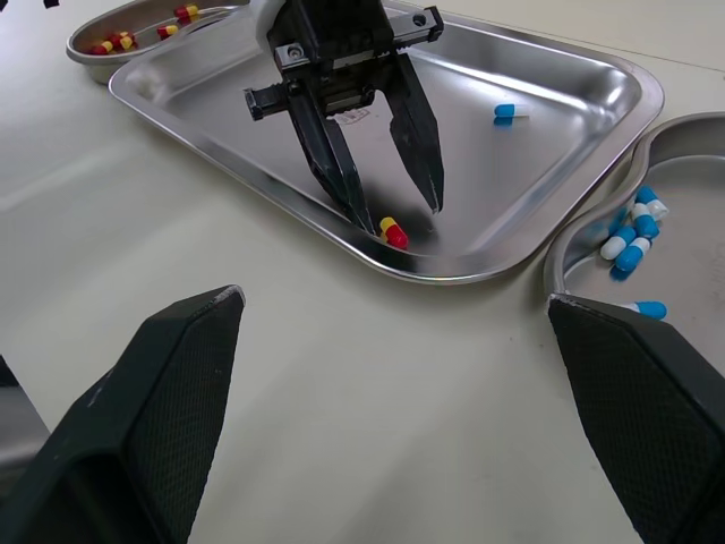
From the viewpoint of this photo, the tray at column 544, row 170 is 0.24 m away.
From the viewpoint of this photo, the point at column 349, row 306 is 0.19 m away.
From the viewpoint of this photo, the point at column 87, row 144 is 0.29 m away.
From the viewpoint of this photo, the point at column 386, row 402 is 0.16 m away.
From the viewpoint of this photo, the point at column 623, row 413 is 0.07 m away.
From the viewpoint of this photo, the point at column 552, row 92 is 0.28 m away.
